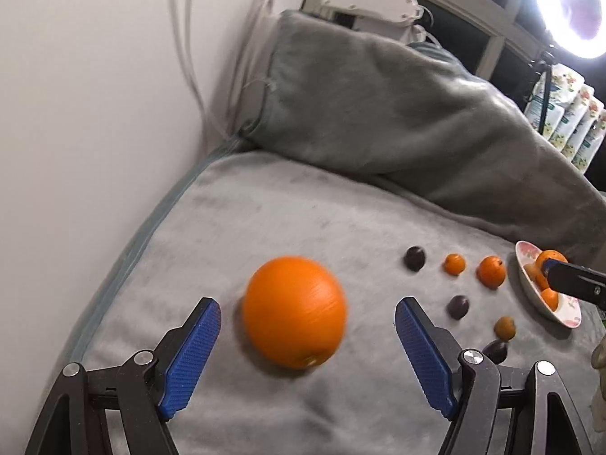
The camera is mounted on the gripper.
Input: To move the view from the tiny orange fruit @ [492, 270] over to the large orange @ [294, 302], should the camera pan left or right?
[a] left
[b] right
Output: [a] left
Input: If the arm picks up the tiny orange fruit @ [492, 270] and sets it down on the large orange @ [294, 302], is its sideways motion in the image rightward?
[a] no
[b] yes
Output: [a] no
